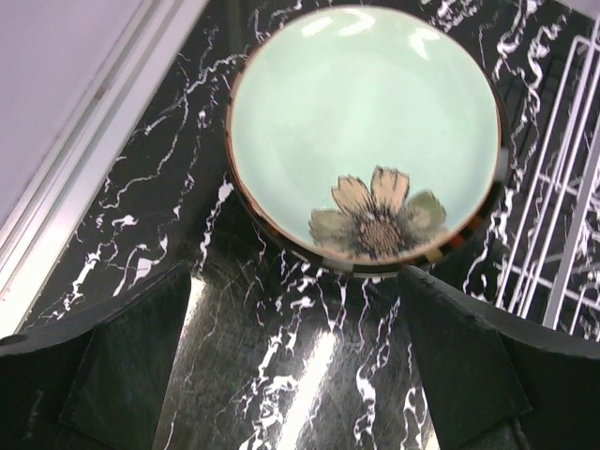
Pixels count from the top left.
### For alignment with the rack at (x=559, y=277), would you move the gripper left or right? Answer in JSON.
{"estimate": "right"}

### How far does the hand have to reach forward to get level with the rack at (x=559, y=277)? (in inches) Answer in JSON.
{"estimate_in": 5.4}

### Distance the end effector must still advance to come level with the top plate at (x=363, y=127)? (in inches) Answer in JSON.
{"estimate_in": 6.6}

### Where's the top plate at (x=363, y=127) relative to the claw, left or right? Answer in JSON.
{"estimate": "right"}

